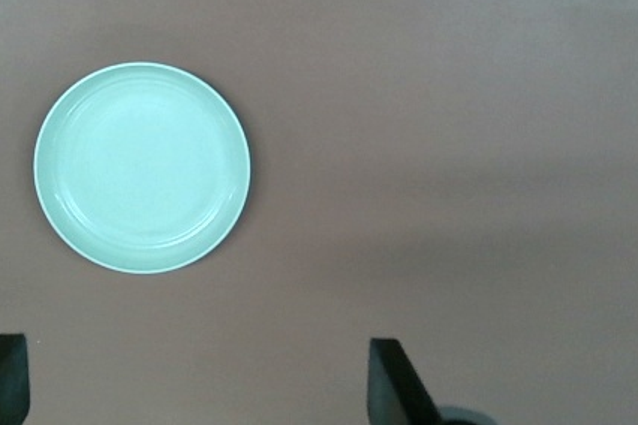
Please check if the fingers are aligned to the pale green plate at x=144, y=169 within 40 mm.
no
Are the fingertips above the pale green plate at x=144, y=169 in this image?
no
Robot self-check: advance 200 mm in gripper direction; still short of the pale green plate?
yes
